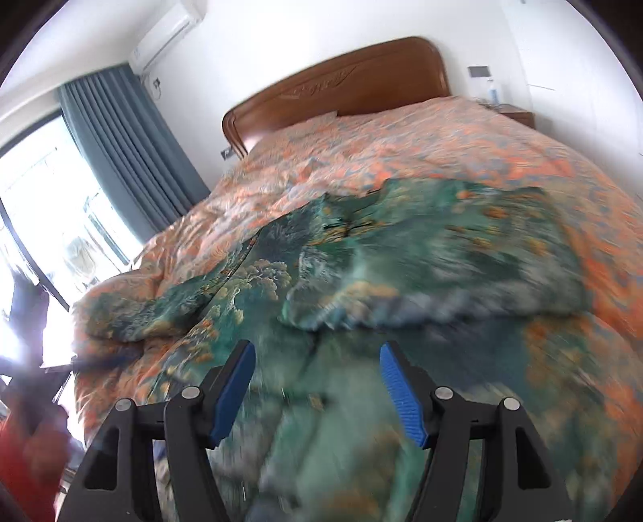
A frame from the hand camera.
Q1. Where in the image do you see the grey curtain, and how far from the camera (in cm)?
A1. (133, 153), 154.1 cm

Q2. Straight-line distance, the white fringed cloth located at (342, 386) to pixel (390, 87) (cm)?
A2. This photo doesn't show any white fringed cloth.

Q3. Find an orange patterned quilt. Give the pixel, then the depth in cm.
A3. (442, 137), 62.1 cm

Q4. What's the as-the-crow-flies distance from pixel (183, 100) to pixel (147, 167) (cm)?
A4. Approximately 73.5 cm.

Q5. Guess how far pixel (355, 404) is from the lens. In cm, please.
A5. Its depth is about 18.2 cm.

